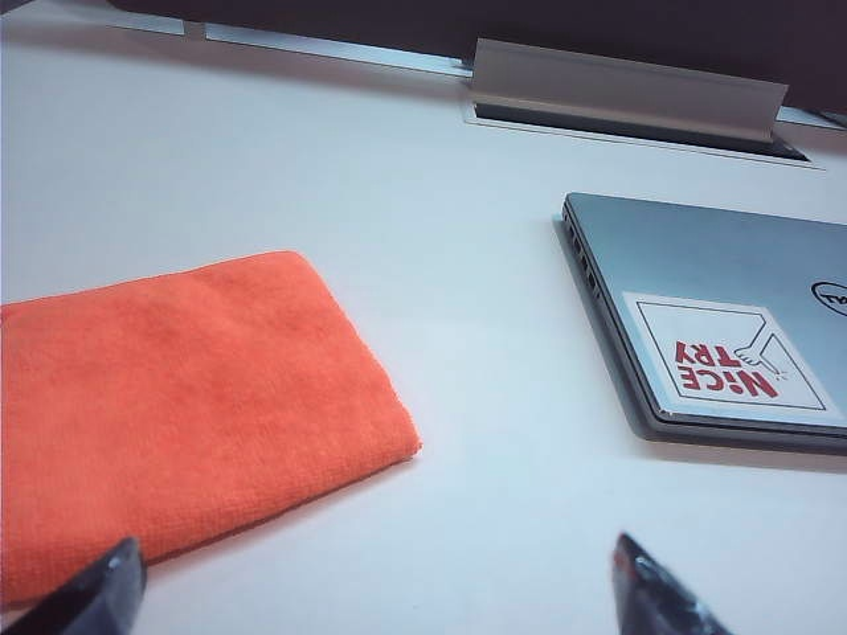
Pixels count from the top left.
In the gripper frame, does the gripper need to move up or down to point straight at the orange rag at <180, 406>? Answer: Down.
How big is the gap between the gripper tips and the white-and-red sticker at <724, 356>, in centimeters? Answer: 27.8 cm.
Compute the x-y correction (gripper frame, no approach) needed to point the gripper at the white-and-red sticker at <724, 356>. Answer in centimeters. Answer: 16.1 cm right, 9.3 cm down.
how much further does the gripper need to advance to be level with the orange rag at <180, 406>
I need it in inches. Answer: 5.3 in.
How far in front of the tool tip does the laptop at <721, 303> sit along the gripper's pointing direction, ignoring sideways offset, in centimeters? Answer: 25.7 cm.
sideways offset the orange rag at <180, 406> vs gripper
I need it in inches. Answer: 3.8 in left.
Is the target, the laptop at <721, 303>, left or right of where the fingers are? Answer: Right.
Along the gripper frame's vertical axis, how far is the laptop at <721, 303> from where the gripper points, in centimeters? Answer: 8.7 cm down.
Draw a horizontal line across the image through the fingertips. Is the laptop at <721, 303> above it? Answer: Yes.
